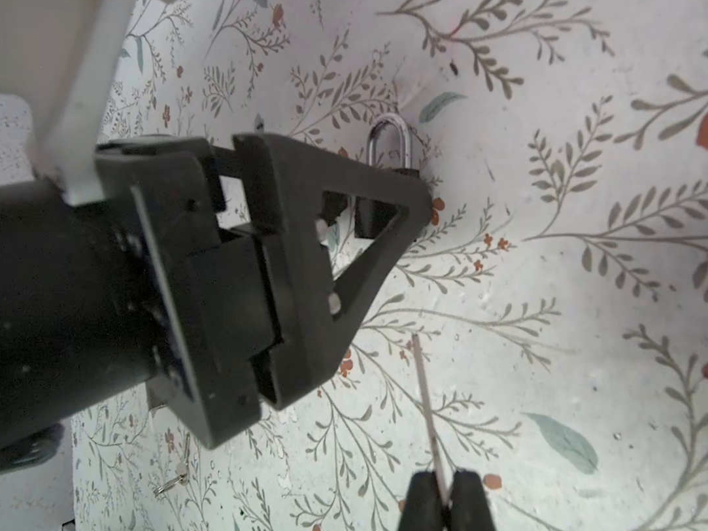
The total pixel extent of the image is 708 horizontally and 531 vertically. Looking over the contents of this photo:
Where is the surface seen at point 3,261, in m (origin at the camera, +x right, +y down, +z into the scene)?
(-0.070, -0.001, 0.108)

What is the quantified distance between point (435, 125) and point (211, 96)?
0.214 m

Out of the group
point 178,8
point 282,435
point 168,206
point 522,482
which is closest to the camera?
point 168,206

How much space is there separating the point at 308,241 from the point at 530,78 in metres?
0.091

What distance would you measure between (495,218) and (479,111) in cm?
3.9

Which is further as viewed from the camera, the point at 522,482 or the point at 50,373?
the point at 522,482

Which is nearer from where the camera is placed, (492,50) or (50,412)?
(50,412)

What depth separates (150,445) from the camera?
17.43 inches

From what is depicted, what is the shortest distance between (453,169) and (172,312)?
0.109m

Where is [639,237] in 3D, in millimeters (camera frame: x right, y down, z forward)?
(83, -8, 114)

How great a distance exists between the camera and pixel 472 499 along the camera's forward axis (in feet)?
0.266

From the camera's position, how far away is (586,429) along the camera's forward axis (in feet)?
0.423

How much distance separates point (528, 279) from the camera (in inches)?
5.62

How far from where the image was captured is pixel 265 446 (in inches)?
11.24

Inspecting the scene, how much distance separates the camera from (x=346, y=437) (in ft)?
0.737

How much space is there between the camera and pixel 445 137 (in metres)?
0.170

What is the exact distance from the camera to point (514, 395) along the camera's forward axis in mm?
149

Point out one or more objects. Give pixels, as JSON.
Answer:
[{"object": "key", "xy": [429, 409]}]
